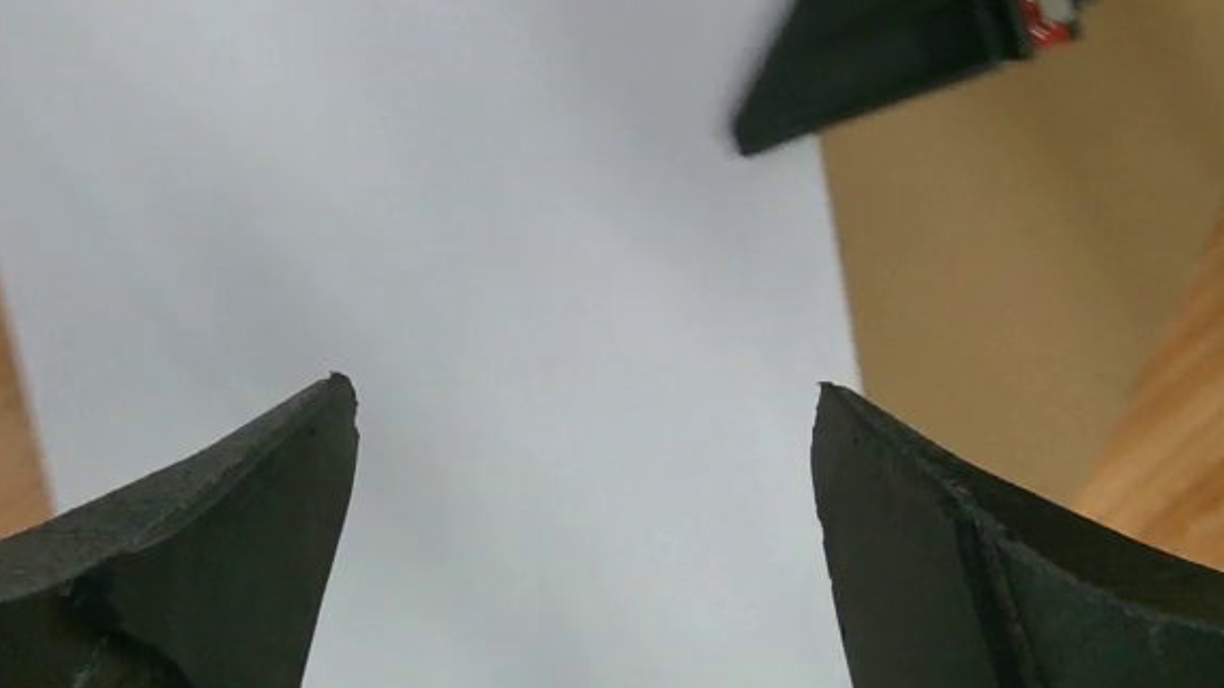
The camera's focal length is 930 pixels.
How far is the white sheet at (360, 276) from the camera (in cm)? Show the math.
True span ≈ 28.7 cm
Opposite edges: (15, 336), (824, 196)
Apparent span = √((824 − 15)² + (336 − 196)²) = 821 px
Distance = focal length × true span ÷ apparent span = 930 × 28.7 ÷ 821 = 32.5 cm
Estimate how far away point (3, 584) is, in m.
0.070
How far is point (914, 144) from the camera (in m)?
0.369
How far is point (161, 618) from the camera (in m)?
0.080
